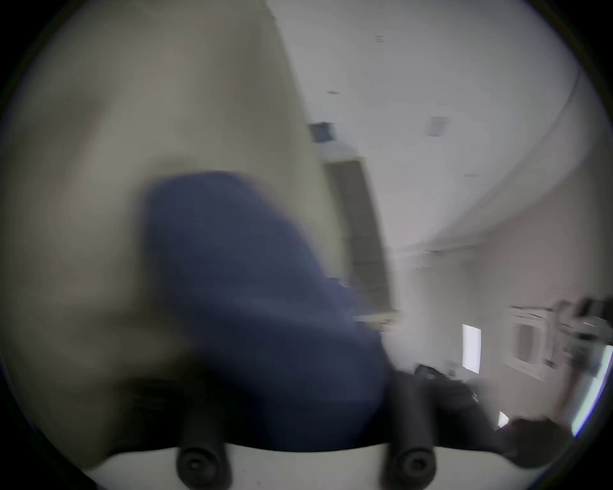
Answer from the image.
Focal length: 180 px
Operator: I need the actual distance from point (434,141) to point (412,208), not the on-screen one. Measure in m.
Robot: About 1.108 m
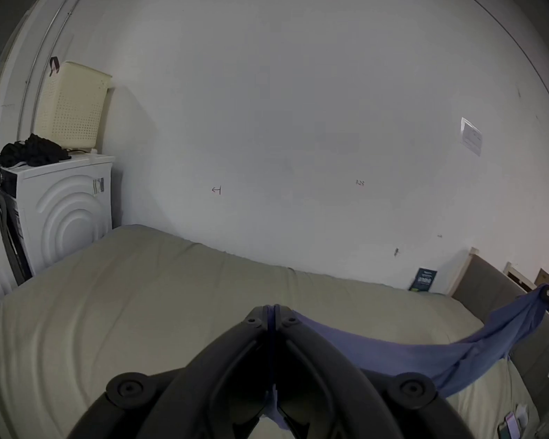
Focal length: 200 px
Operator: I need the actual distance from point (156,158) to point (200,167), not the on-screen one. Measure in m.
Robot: About 0.271 m
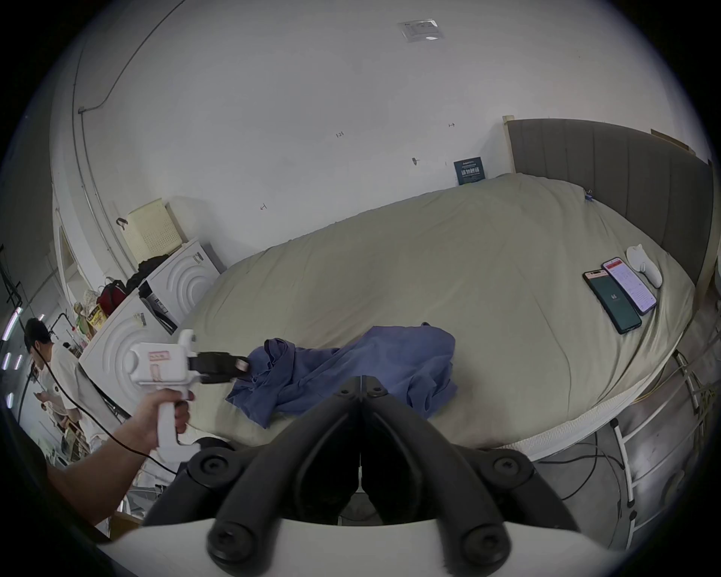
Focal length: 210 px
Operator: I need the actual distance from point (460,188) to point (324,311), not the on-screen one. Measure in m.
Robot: About 0.927 m
